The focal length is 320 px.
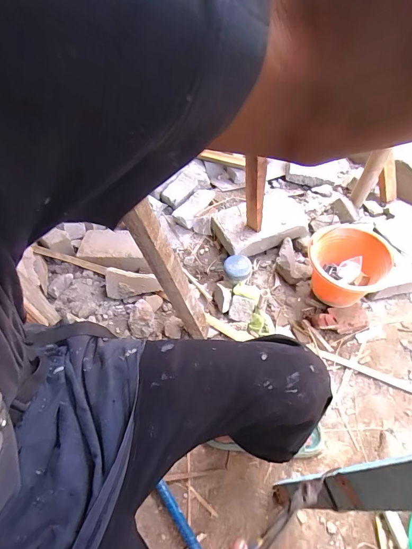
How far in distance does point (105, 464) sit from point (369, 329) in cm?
91.4

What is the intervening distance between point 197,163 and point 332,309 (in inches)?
34.30

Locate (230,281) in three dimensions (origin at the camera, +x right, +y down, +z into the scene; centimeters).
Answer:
(8.3, 2.2, 107.9)

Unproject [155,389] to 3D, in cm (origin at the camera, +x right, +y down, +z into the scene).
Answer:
(-6.6, 15.0, 41.6)

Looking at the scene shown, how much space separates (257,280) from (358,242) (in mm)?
359

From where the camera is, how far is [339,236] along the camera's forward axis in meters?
1.06

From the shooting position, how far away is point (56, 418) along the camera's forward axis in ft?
1.43

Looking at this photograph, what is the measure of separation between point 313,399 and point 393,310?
0.87 meters

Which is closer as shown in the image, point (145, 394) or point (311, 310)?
point (145, 394)

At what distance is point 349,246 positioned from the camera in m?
1.06

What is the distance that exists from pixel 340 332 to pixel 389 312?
200 millimetres

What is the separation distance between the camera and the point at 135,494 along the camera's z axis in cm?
39.1

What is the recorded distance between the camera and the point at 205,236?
1.27m

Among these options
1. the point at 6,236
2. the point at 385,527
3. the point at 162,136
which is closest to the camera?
the point at 162,136

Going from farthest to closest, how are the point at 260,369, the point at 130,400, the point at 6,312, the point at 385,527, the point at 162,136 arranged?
1. the point at 385,527
2. the point at 130,400
3. the point at 260,369
4. the point at 6,312
5. the point at 162,136

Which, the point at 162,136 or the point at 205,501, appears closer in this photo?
the point at 162,136

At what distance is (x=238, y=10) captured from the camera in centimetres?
12.5

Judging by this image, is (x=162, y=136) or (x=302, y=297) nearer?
(x=162, y=136)

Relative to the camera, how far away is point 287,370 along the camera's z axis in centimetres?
37.8

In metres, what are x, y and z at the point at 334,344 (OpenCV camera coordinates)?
(0.407, 0.221, 1.005)

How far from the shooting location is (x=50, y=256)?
1.10 m

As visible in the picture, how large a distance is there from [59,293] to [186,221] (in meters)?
0.52

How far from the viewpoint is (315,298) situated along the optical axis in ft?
3.55
